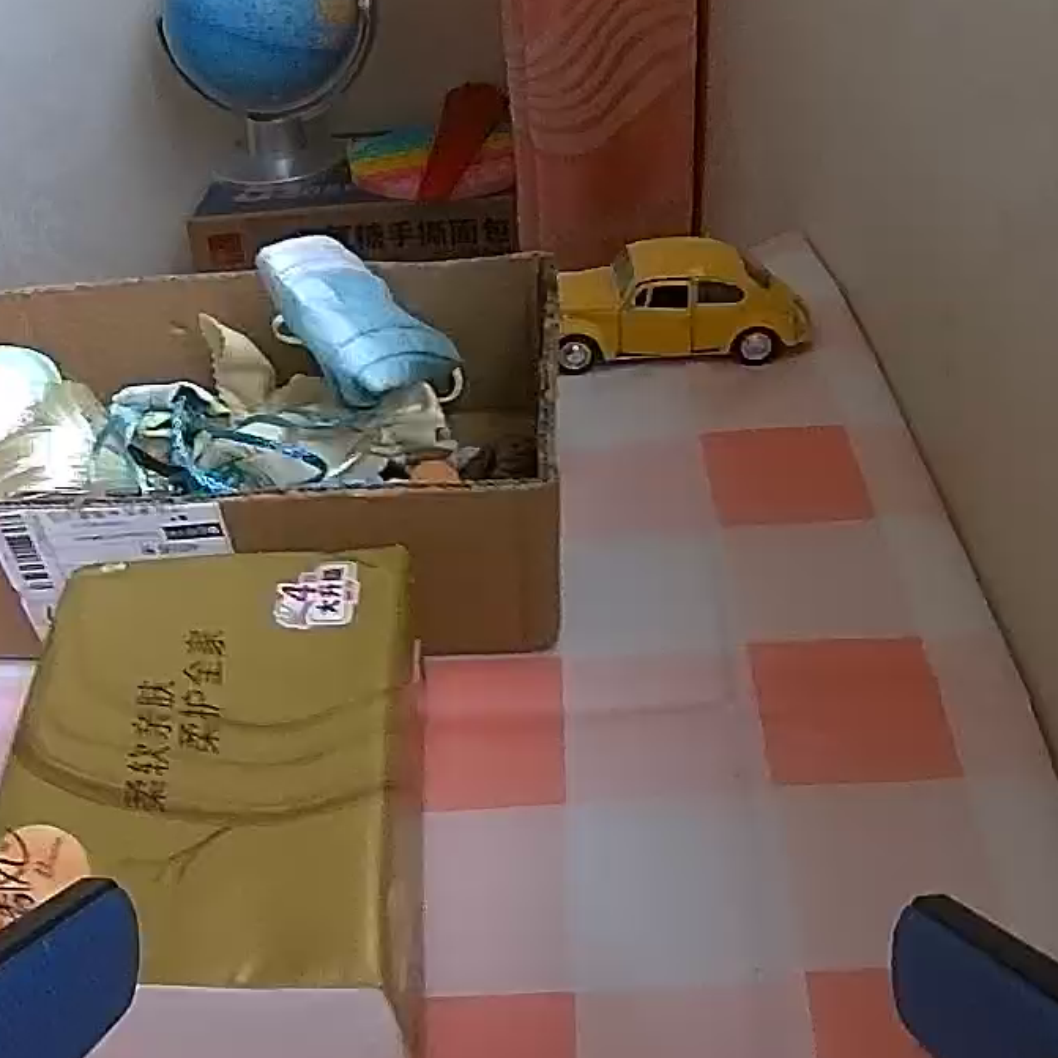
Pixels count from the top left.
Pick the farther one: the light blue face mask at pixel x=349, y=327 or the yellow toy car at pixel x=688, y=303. The yellow toy car is further.
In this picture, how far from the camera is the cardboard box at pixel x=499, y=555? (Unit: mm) Its depth is about 324 mm.
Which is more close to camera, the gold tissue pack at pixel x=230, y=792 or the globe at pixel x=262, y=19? The nearer one is the gold tissue pack.
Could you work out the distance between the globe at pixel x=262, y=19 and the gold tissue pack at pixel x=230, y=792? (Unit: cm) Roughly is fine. Close to 95 cm.
